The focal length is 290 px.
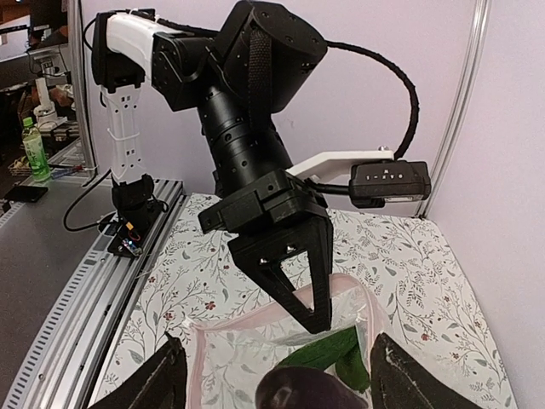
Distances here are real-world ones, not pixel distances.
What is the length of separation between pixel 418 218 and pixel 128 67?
80.6 cm

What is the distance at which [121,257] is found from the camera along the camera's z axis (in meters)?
0.543

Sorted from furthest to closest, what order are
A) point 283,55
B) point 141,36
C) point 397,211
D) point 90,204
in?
point 397,211 → point 90,204 → point 141,36 → point 283,55

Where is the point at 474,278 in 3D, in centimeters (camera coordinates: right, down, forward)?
(47.1, 17.7, 55.2)

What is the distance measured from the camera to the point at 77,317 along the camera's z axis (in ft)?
1.327

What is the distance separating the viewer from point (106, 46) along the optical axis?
33.6 centimetres

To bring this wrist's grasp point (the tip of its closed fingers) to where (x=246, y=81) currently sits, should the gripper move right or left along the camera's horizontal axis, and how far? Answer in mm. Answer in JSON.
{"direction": "left", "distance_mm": 19}

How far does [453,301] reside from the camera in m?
0.520

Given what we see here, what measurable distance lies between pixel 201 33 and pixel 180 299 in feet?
1.394

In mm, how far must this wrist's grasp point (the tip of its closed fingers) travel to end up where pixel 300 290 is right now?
108

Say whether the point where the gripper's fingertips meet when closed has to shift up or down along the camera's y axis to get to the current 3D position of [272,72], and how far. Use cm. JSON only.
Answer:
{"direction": "up", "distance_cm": 13.3}

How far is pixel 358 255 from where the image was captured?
2.061ft

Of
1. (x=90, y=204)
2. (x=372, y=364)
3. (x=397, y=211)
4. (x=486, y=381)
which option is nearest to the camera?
(x=372, y=364)

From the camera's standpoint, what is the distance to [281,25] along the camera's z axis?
162 millimetres

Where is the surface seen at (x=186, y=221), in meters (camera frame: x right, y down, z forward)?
(-0.207, 0.044, 0.671)

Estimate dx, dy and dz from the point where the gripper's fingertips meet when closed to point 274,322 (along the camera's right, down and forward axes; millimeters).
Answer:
(-1, 41, 119)

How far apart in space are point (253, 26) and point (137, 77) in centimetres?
34.8

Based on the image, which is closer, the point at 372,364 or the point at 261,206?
the point at 372,364

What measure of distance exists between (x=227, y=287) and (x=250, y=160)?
37.9 centimetres

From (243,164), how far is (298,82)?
67 mm

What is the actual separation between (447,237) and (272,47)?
74.5 cm

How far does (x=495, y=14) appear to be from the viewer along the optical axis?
46.2cm

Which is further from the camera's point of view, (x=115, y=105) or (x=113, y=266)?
(x=113, y=266)

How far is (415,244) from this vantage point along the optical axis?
2.224 ft

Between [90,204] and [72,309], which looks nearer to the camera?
[72,309]

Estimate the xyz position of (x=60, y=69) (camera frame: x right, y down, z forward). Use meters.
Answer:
(-0.722, -0.451, 0.728)

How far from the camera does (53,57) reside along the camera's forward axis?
69.2cm
